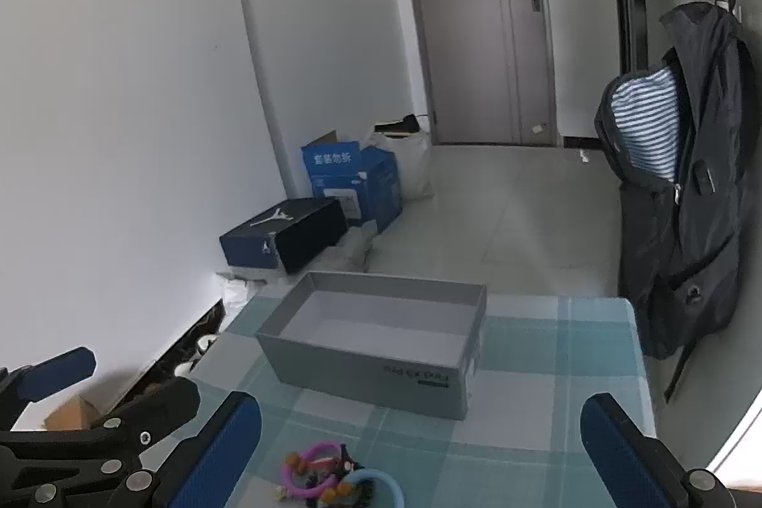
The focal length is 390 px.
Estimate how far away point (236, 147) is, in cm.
113.7
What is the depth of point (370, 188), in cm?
143.0
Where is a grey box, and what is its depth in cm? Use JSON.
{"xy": [375, 339], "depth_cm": 37.7}
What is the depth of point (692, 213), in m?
0.374
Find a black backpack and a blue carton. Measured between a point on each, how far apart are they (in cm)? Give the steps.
Black backpack: at (675, 127), depth ≈ 37.2 cm
Blue carton: at (357, 175), depth ≈ 139.7 cm
Gap in the image plane ≈ 58.2 cm
Depth gap = 139.7 - 37.2 = 102.5 cm
Total distance = sqrt(gap in the image plane^2 + depth gap^2) = sqrt(58.2^2 + 102.5^2) = 117.9 cm
